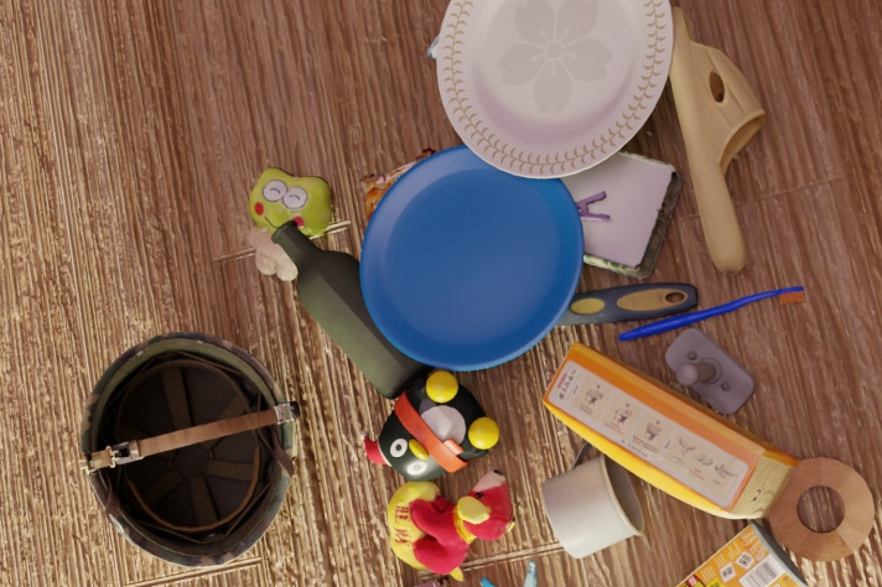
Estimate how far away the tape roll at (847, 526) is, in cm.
103.8
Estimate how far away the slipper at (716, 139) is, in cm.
105.6
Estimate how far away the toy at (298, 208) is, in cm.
119.2
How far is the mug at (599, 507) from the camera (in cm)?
107.1
